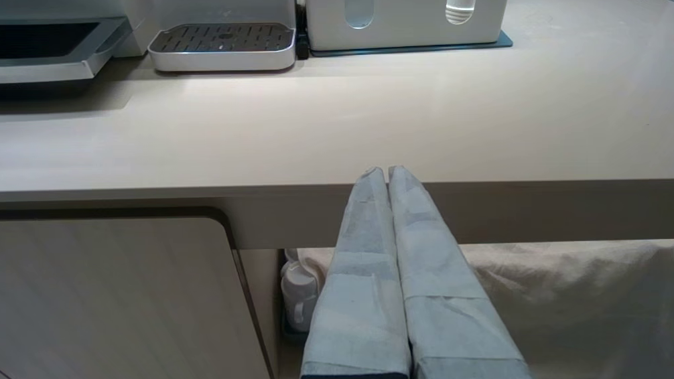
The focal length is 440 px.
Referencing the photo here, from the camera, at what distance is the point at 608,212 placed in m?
0.45

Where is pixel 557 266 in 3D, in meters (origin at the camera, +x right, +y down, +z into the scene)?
(0.377, 0.133, 0.734)

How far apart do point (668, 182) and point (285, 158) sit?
0.38 m

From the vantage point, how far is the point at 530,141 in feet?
1.53

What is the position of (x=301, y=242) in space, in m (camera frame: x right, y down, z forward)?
(-0.039, 0.058, 0.485)

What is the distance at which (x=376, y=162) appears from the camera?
0.45 meters

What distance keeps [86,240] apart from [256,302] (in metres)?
0.23

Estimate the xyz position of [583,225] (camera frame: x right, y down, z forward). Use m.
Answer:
(0.267, 0.039, 0.465)

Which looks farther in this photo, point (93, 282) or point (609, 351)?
point (609, 351)

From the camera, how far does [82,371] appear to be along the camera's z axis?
0.68 metres

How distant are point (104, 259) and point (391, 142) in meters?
0.34

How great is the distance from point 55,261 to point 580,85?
66.7 centimetres

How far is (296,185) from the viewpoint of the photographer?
0.42 m

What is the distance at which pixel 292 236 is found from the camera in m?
0.48

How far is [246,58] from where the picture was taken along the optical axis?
0.58 m

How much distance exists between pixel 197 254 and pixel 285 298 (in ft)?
0.99

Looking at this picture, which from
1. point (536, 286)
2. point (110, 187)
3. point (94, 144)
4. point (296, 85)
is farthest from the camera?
point (536, 286)

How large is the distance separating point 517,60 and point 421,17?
0.487ft

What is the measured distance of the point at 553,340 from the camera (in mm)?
770

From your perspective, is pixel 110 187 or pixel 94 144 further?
pixel 94 144

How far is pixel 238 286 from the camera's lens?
1.711 ft

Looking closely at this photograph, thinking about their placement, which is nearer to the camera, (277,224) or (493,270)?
(277,224)

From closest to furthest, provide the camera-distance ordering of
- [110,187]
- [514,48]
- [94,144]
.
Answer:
[110,187] < [94,144] < [514,48]
